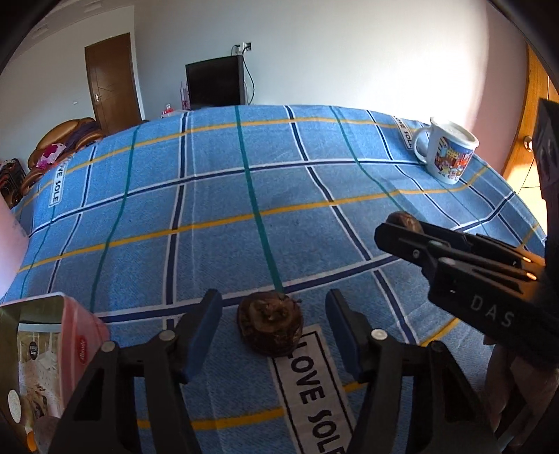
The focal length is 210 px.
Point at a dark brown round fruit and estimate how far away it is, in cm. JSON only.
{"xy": [268, 317], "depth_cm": 10.9}
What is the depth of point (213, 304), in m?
0.098
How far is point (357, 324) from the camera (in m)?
0.081
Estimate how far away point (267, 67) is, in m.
1.103
